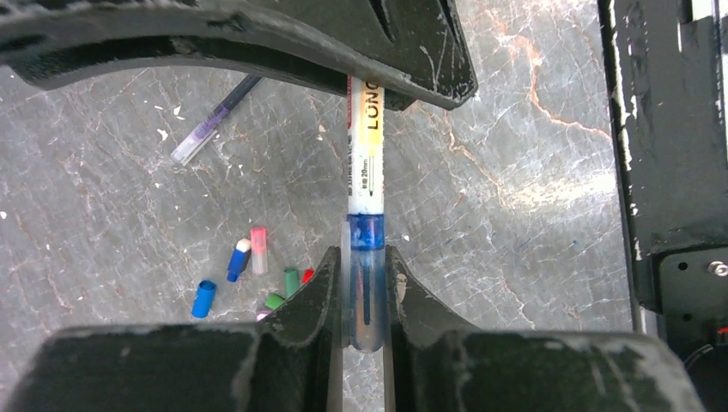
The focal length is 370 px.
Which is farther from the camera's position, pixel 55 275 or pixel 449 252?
pixel 55 275

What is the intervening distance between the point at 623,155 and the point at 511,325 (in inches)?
6.09

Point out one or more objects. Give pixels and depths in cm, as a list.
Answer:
- thin purple pen (215, 120): 30.1 cm

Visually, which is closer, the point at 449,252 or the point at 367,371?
the point at 449,252

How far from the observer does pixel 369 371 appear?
333mm

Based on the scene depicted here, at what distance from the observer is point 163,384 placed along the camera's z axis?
32 millimetres

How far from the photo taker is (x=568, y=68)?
0.259 meters

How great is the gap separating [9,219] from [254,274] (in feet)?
0.858

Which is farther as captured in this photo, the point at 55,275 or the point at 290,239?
the point at 55,275

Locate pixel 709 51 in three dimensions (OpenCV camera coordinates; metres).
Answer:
(0.224, -0.102, 0.243)

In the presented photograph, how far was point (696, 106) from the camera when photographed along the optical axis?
25.0 centimetres

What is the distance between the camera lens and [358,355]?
0.331 m

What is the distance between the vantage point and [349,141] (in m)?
0.112

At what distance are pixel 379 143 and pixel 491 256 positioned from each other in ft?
0.702

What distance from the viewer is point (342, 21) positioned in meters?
0.091

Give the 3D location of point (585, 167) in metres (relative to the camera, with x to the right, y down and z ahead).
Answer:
(0.158, -0.029, 0.270)

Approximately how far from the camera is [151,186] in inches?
13.07

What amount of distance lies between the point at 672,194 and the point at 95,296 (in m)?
0.510
